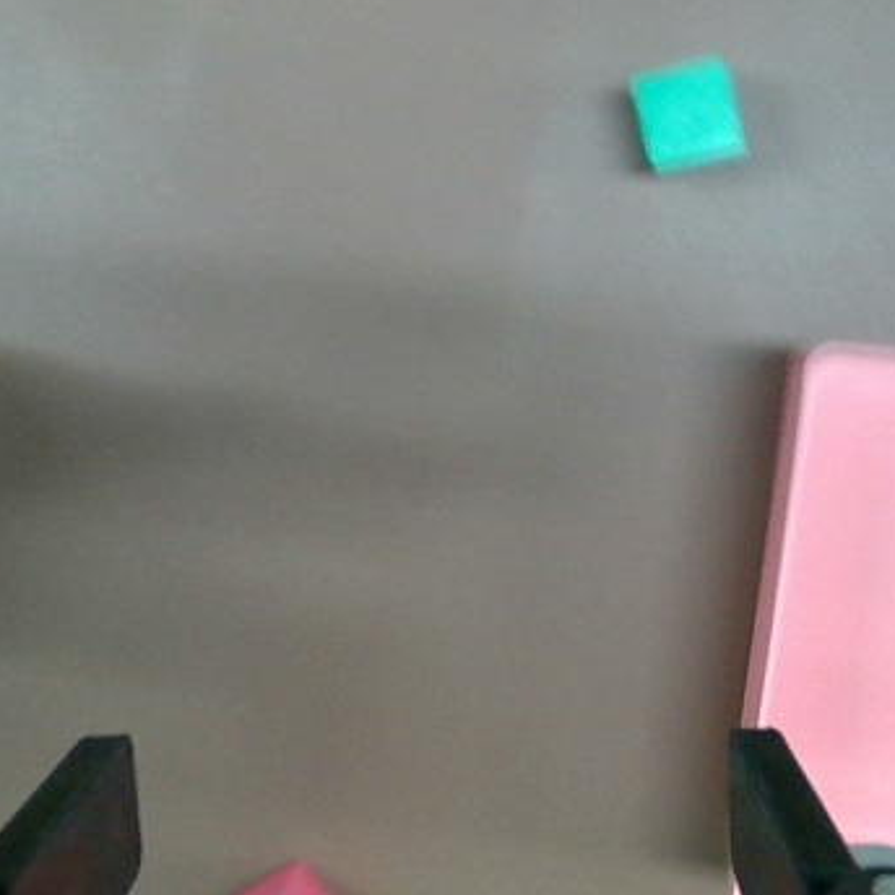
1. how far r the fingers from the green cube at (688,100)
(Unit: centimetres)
43.2cm
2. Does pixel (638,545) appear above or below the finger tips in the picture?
above
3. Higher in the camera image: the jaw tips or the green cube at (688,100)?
the green cube at (688,100)
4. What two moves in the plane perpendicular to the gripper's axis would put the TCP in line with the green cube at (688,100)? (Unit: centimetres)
right by 11.3cm; up by 16.2cm
